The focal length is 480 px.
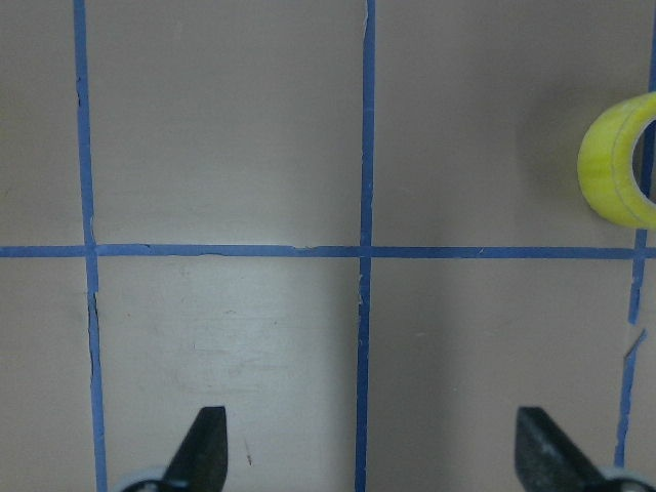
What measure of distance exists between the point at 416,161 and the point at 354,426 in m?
0.25

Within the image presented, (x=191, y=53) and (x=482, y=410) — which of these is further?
(x=482, y=410)

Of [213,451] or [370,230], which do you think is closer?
[213,451]

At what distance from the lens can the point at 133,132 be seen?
15.92 inches

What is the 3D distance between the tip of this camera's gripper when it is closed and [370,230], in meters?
0.27

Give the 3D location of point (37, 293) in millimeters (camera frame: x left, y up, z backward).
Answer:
(260, -41, -421)

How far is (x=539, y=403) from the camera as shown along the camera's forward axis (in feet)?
1.43

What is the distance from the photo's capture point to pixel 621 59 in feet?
1.31

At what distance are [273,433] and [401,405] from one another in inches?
4.74

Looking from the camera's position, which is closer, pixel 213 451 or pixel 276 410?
pixel 213 451

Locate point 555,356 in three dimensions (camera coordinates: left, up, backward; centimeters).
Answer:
(-20.3, -9.8, -43.0)

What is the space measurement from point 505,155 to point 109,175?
34.1 cm

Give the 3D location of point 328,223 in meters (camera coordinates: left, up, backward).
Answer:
(0.002, 0.021, -0.415)

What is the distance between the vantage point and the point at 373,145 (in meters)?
0.41

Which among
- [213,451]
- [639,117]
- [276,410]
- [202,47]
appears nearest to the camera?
[213,451]

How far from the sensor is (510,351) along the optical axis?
42.9 centimetres

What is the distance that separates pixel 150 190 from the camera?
41.0cm

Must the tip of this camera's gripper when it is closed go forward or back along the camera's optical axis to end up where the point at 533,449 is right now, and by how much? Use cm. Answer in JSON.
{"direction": "back", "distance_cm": 2.8}

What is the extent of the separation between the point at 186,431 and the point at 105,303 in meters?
0.14

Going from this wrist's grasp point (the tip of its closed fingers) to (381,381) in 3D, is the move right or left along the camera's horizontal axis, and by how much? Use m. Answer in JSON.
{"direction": "right", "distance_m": 0.034}

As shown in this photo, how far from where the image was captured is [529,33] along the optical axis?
0.40m

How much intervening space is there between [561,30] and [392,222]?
0.699 ft

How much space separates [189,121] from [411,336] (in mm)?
270

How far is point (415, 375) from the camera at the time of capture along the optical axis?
432 millimetres

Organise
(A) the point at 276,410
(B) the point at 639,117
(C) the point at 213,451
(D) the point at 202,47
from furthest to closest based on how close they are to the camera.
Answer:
(A) the point at 276,410, (D) the point at 202,47, (B) the point at 639,117, (C) the point at 213,451

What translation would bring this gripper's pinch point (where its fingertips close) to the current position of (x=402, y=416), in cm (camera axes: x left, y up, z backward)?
(-5.3, -9.7, -27.6)

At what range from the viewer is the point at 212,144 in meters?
0.41
